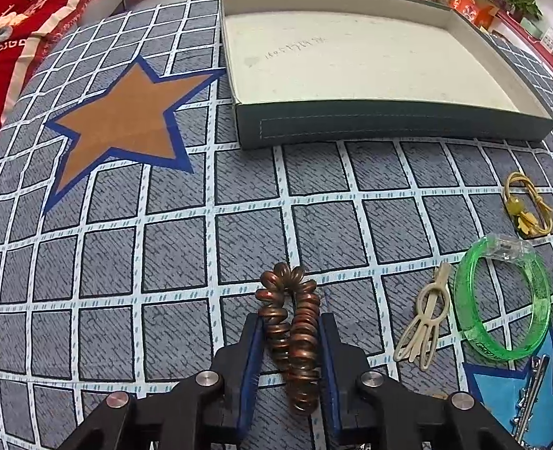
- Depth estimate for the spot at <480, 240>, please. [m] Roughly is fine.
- 0.13 metres.
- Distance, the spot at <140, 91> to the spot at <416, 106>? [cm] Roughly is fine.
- 20 centimetres.
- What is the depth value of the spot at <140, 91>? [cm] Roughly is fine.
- 20 centimetres.
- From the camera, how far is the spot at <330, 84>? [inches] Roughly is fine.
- 8 inches.
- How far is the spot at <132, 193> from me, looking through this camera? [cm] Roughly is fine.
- 16 centimetres.
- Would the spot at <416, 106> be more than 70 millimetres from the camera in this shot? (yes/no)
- Yes.
